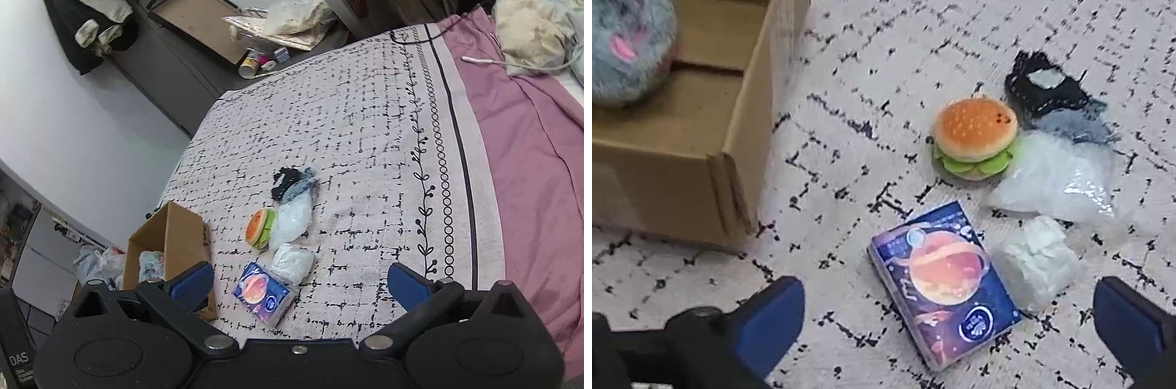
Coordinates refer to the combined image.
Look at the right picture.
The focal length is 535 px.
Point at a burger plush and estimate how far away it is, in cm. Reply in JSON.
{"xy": [974, 138], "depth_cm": 30.8}
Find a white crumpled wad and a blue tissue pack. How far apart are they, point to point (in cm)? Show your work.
White crumpled wad: at (1038, 260), depth ≈ 27.0 cm
Blue tissue pack: at (945, 281), depth ≈ 25.7 cm
Gap in the image plane ≈ 4.9 cm
Depth gap = 27.0 - 25.7 = 1.3 cm
Total distance = √(gap in the image plane² + depth gap²) = √(4.9² + 1.3²) = 5.1 cm
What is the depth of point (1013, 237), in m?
0.28
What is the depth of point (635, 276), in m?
0.24
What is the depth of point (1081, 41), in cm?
44.6
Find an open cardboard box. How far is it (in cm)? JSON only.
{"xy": [743, 138], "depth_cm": 21.1}
